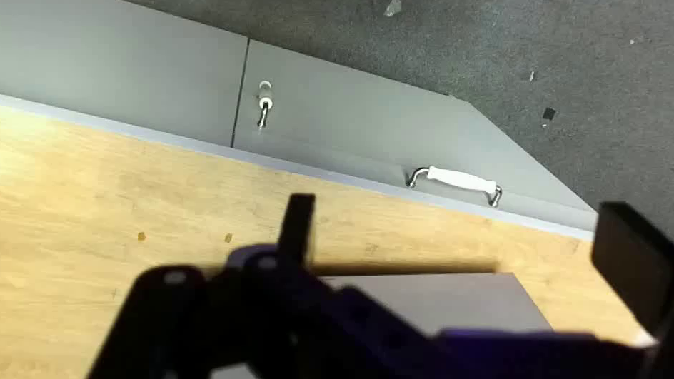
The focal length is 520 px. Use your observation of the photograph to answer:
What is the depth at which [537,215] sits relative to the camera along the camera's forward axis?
2.538ft

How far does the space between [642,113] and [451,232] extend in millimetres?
1383

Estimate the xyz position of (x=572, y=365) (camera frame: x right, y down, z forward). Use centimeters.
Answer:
(4.0, 3.0, 8.9)

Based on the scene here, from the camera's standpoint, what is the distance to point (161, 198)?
612 millimetres

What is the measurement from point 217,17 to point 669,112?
1483 mm

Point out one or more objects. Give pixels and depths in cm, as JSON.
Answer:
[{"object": "white handle", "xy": [461, 180], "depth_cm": 73.4}]

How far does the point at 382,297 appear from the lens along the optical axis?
24.39 inches

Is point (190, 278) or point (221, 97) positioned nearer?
point (190, 278)

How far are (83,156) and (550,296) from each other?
634mm

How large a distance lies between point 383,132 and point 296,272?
865 mm

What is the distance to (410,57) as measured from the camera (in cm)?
153.3

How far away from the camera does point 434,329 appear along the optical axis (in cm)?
56.9

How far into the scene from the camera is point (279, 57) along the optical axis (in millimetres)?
1344

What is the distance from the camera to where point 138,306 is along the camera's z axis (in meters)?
0.101

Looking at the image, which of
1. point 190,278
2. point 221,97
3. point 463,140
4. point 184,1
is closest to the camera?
point 190,278

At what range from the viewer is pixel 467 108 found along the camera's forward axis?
4.779 ft

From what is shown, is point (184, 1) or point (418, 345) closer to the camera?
point (418, 345)

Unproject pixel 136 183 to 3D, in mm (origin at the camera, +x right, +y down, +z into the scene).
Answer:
(-228, -8, 600)
